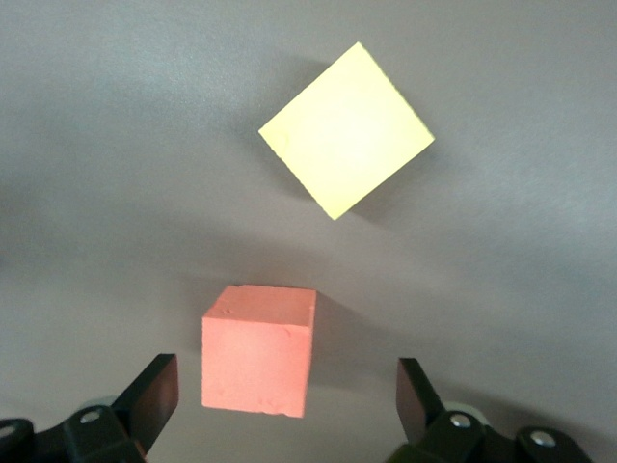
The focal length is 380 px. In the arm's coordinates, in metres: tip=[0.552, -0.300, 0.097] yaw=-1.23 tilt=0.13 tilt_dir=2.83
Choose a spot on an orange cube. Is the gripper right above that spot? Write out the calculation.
Orange cube: at (258, 349)
Spot straight below the gripper: (299, 332)
Error right in the image ≈ -0.024 m
Error up in the image ≈ -0.011 m
Image right, in the arm's axes = (cos(yaw), sin(yaw)) = (cos(-1.23), sin(-1.23)) = (0.334, -0.942)
Image up, in the arm's axes = (-sin(yaw), cos(yaw)) = (0.942, 0.334)
Move = error right · image right + error up · image up = -0.024 · (0.334, -0.942) + (-0.011) · (0.942, 0.334) = (-0.018, 0.019) m
New position = tip + move = (0.552, -0.300) + (-0.018, 0.019) = (0.534, -0.281) m
Distance to move = √((-0.018)² + 0.019²) = 0.026 m
Lined up (within 0.02 m)? 0.026 ≥ 0.02, so no
